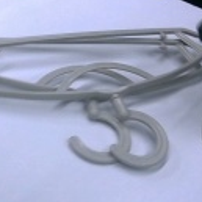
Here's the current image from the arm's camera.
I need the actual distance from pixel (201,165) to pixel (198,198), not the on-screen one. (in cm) 4 centimetres
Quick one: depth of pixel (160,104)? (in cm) 40 centimetres
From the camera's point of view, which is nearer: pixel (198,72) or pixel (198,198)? Pixel (198,198)
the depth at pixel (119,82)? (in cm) 42 centimetres
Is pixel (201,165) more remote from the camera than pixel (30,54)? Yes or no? No
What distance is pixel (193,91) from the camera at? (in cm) 43 centimetres
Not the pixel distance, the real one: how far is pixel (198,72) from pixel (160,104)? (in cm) 8 centimetres
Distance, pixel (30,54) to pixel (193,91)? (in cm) 21 centimetres
